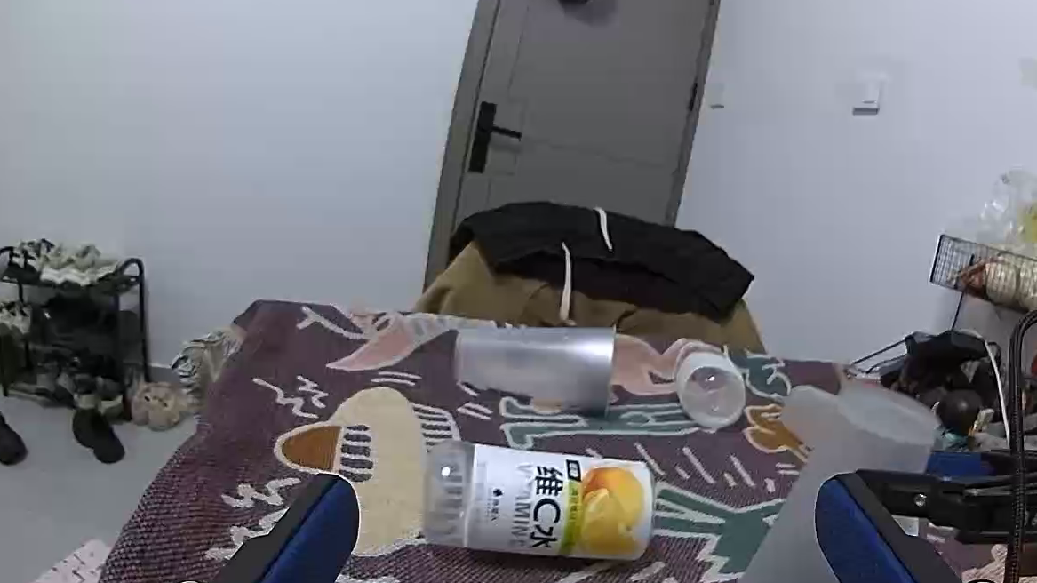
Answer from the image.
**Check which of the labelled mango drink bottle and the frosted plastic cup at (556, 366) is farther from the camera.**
frosted plastic cup

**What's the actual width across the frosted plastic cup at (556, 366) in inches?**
2.7

